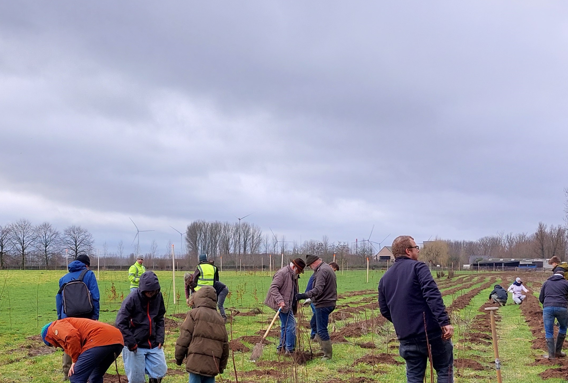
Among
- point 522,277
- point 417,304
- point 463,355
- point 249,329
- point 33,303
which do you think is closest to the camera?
point 417,304

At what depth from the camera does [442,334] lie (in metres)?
7.04

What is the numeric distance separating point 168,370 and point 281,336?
2642 mm

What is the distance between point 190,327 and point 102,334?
995mm

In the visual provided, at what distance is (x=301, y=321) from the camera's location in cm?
1354

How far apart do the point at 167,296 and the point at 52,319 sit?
10397 mm

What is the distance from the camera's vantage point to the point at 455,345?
49.5ft

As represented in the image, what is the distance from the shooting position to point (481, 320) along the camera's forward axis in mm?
21201

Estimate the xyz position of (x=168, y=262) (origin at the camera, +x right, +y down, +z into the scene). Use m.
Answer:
(-13.24, 8.12, 71.86)

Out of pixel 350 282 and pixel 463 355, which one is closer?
pixel 463 355

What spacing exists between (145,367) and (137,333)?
666mm

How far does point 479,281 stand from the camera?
2339 inches

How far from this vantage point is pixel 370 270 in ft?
267

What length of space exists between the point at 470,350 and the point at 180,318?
28.7 ft

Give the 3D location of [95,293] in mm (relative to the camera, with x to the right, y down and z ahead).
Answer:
(-2942, 1585, 9763)

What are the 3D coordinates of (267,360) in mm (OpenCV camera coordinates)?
(-330, 3215, 12247)

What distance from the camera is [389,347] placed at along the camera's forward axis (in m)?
14.5

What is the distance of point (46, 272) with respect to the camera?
2197 inches

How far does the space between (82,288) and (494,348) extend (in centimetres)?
612

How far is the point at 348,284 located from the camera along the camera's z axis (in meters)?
48.3

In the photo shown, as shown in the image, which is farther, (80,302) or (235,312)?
(235,312)

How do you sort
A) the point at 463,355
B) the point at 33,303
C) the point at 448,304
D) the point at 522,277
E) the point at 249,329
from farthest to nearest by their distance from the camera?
the point at 522,277 → the point at 448,304 → the point at 33,303 → the point at 249,329 → the point at 463,355

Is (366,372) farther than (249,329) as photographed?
No
